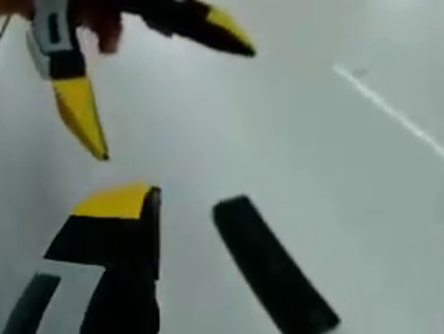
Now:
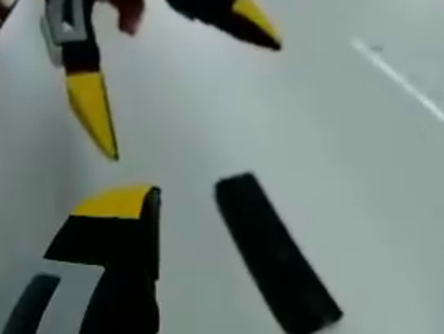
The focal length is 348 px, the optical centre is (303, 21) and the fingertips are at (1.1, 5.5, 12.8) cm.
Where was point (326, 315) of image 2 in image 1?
[323, 322]
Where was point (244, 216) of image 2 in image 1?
[241, 237]
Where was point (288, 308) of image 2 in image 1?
[287, 318]
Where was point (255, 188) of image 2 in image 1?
[251, 210]
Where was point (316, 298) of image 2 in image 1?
[314, 308]
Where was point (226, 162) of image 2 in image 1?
[220, 183]
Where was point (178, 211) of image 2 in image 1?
[178, 230]
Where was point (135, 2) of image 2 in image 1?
[114, 23]
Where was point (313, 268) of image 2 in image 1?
[309, 280]
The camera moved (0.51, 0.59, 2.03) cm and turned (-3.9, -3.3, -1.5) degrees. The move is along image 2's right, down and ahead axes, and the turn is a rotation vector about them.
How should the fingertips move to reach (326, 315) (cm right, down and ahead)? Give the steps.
In image 1: (323, 322)
Lens distortion: too large to triangulate
Depth: about 17.0 cm
Right of the camera: about 1.5 cm
Down from the camera: about 19.5 cm
From the fingertips = (right, down, depth) - fingertips = (1.5, 19.5, 17.0) - (1.1, 5.5, 12.8) = (0.4, 14.0, 4.2) cm
Between the fingers? no
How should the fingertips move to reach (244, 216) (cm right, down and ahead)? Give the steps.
In image 1: (241, 237)
Lens distortion: too large to triangulate
Depth: about 24.3 cm
Right of the camera: about -4.7 cm
Down from the camera: about 15.5 cm
From the fingertips = (right, down, depth) - fingertips = (-4.7, 15.5, 24.3) - (1.1, 5.5, 12.8) = (-5.8, 10.0, 11.5) cm
Between the fingers? no
